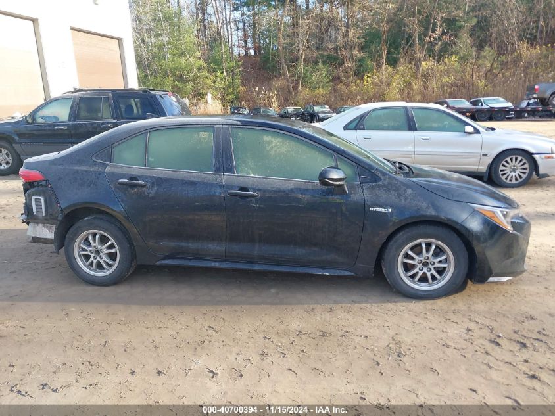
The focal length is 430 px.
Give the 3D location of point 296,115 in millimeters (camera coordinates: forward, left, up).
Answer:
(28483, -1273, 6041)

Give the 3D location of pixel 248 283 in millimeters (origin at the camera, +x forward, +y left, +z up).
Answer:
(4391, 289, -764)

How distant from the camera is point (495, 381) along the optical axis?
2.83 metres

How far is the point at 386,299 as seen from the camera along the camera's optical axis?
3.98 m

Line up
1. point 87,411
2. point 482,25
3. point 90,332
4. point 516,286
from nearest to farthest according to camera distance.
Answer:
point 87,411 < point 90,332 < point 516,286 < point 482,25

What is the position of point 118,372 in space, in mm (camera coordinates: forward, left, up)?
(2983, 1095, -1129)

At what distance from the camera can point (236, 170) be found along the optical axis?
4.07m

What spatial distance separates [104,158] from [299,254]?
215cm

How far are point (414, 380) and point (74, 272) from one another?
3385 millimetres

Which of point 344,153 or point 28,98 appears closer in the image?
point 344,153

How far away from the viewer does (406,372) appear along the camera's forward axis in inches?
115

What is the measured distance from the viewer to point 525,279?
437 cm

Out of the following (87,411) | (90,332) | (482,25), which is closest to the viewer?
(87,411)

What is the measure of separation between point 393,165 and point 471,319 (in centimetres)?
169

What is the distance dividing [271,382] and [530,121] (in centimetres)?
2933

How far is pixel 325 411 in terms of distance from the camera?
8.52 ft

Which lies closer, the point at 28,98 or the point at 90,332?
the point at 90,332

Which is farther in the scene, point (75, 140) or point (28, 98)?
point (28, 98)

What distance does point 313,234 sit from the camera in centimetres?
394

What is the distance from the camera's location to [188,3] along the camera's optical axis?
46.1 metres

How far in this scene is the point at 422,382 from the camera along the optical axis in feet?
9.30

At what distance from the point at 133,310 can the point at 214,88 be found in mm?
37806

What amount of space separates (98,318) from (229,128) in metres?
2.08
